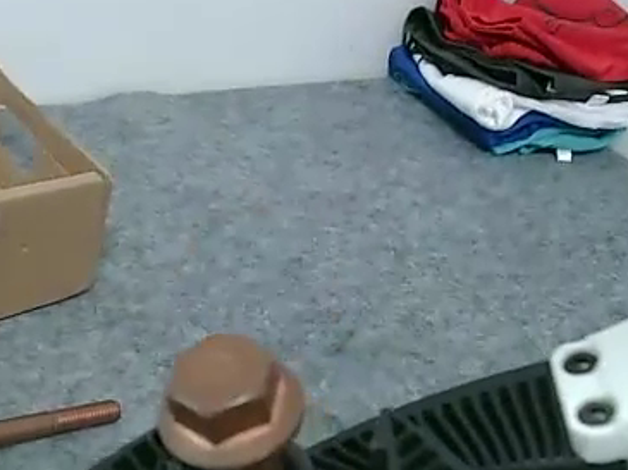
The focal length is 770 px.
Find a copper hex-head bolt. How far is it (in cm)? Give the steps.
Location: (231, 410)
Endpoints: (201, 467), (283, 367)
Apparent size = sqrt((283 - 201)**2 + (467 - 367)**2) = 129 px
True size ~ 1.8 cm
Depth = focal length * true size / apparent size = 770 * 1.8 / 129 = 10.7 cm
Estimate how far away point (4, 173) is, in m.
0.43
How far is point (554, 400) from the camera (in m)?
0.13
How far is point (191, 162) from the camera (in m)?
0.51
